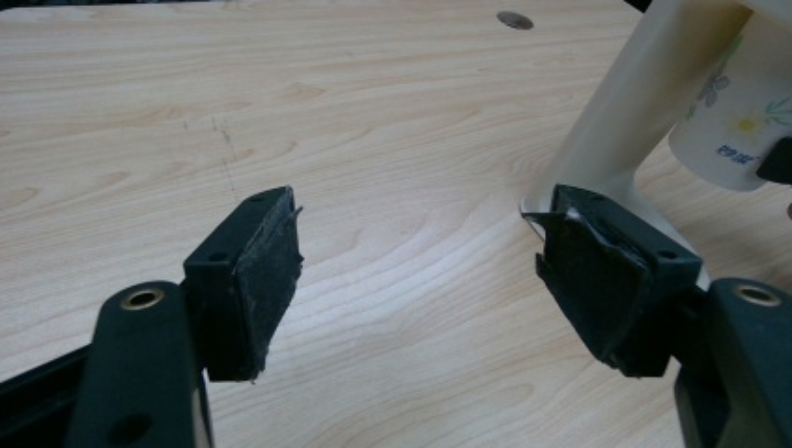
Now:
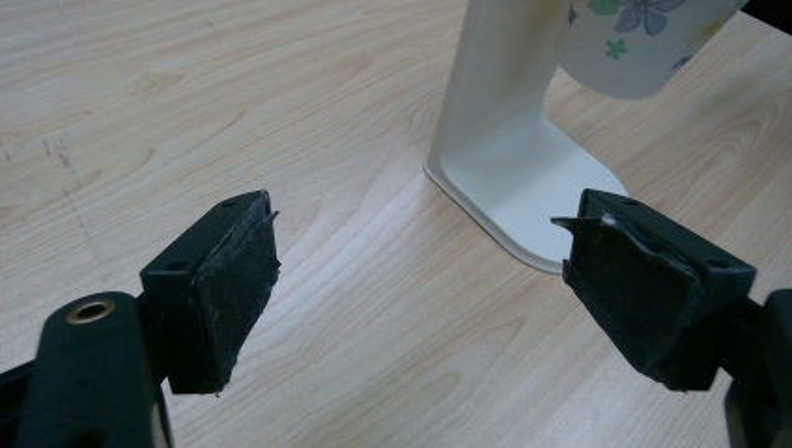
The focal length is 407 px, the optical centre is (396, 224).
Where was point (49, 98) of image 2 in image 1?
[221, 87]
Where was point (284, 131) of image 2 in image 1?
[403, 151]
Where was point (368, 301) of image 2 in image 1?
[460, 306]
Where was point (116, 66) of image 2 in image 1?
[274, 72]
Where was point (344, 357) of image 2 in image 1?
[434, 347]
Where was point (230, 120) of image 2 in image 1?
[359, 133]
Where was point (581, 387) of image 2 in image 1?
[645, 429]
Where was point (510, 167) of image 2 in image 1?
hidden
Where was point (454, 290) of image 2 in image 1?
[536, 315]
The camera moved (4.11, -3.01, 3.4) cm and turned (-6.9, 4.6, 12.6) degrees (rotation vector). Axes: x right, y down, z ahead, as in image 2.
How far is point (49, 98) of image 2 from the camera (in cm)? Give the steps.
In image 1: (221, 87)
Lens distortion: small
With the camera's turn undone = (221, 87) rotated by (6.9, -4.6, -12.6) degrees = (138, 73)
Parallax in x = 138 - 49 = 89 px
Pixels from centre = 138 - 396 = -258 px
Depth = (focal length × move right - pixels from centre × move ahead) / parallax = (407 × 4.11 - (-258) × 3.4) / 89 = (1672.77 - (-877.2)) / 89 = 2549.97 / 89 = 28.7 cm
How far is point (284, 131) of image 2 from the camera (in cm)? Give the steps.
In image 1: (403, 151)
Lens distortion: small
With the camera's turn undone = (403, 151) rotated by (6.9, -4.6, -12.6) degrees = (348, 103)
Parallax in x = 348 - 284 = 64 px
Pixels from centre = 348 - 396 = -48 px
Depth = (focal length × move right - pixels from centre × move ahead) / parallax = (407 × 4.11 - (-48) × 3.4) / 64 = (1672.77 - (-163.2)) / 64 = 1835.97 / 64 = 28.7 cm
